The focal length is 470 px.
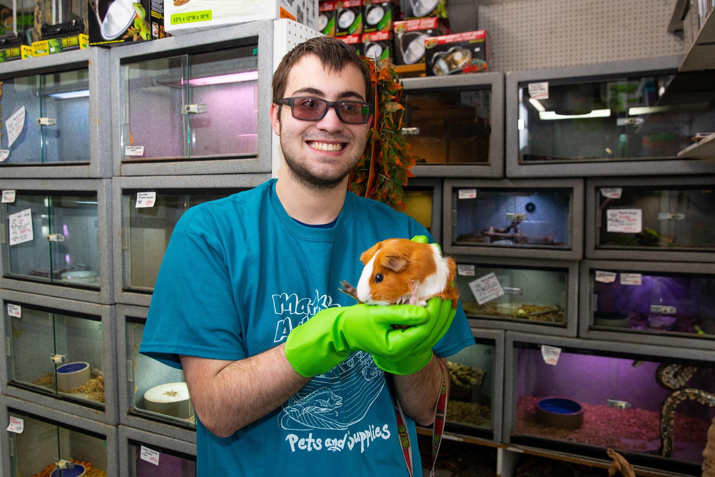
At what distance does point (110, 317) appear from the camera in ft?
6.98

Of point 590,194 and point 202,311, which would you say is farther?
point 590,194

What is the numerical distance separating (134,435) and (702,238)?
293 cm

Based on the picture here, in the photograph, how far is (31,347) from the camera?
2.55 m

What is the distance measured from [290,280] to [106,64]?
1596 millimetres

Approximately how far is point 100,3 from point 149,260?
3.67 feet

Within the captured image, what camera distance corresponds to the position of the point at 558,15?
3.06 meters

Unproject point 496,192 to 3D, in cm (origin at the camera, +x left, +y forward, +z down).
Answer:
(-82, 275, -27)

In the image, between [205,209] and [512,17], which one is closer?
[205,209]

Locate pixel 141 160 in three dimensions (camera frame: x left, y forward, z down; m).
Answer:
(0.95, 2.06, -0.34)

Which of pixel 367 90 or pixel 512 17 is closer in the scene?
pixel 367 90

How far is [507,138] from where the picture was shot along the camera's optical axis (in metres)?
2.55

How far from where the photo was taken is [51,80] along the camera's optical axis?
7.67 ft

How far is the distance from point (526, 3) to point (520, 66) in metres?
0.41

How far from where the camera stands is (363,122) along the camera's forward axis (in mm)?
1216

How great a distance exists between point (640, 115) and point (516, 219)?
32.0 inches

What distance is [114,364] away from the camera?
2137 millimetres

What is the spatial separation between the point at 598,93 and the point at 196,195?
6.90 feet

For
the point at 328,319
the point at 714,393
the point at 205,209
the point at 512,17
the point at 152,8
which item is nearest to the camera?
the point at 328,319

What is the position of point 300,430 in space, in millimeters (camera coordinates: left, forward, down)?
(134, 1103, 452)

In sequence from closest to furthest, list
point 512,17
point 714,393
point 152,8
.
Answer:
point 152,8 < point 714,393 < point 512,17

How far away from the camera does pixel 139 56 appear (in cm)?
202

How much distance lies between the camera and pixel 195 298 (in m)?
1.08
